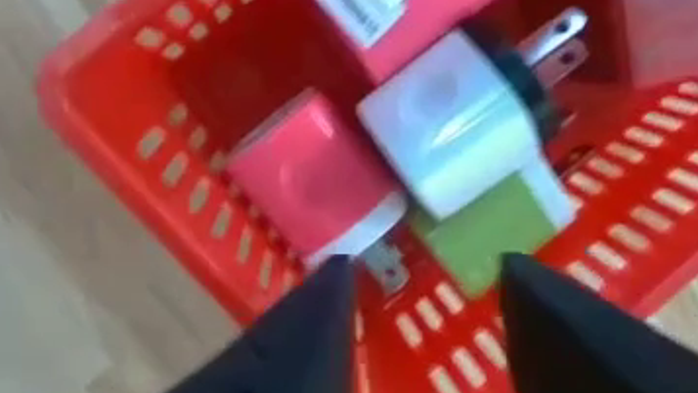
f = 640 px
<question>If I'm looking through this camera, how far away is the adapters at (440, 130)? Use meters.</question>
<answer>~0.130 m</answer>
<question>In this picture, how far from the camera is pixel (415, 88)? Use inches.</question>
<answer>~5.2 in</answer>
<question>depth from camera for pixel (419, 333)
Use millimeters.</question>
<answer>~160 mm</answer>
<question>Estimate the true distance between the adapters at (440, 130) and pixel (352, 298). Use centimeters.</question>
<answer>~4.9 cm</answer>
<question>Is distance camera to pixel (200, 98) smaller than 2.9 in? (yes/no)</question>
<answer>no</answer>
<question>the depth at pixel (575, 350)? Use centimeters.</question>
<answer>~7.4 cm</answer>
